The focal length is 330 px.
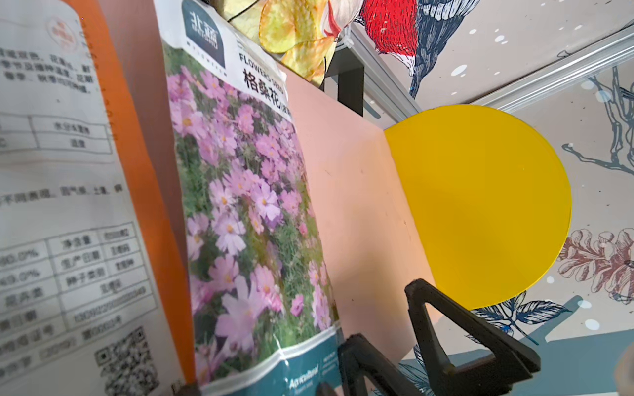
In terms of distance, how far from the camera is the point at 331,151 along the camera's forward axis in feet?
0.837

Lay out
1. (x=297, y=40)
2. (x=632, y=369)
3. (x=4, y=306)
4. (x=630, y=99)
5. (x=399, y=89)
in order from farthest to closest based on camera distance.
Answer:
(x=630, y=99)
(x=399, y=89)
(x=297, y=40)
(x=632, y=369)
(x=4, y=306)

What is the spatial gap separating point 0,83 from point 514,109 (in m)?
0.818

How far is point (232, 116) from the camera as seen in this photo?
143mm

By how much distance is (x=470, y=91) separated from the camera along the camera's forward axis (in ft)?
2.386

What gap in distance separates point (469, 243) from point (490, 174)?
6.7cm

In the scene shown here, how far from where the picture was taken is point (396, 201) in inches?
14.24

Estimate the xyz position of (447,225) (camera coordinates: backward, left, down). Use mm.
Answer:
(-377, -131, 28)

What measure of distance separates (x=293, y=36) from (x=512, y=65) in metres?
0.563

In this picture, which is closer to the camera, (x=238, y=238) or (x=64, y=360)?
(x=64, y=360)

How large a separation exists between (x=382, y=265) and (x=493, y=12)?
0.443 metres

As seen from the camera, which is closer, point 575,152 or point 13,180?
point 13,180

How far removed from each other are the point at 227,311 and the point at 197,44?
0.103 m

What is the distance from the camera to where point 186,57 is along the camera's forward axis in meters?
0.127

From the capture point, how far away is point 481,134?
1.212 ft

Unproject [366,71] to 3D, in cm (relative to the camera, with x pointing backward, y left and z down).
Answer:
(-45.9, -6.0, -15.3)

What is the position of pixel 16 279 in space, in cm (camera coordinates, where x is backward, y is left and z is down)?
(-6.4, 6.7, 1.7)

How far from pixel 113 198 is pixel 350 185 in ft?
0.646

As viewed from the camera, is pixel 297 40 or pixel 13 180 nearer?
pixel 13 180

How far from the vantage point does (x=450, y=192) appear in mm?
378

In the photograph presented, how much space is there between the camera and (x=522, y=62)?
677mm

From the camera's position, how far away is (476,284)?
36.0 cm

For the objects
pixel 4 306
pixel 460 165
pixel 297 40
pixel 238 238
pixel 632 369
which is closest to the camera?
pixel 4 306
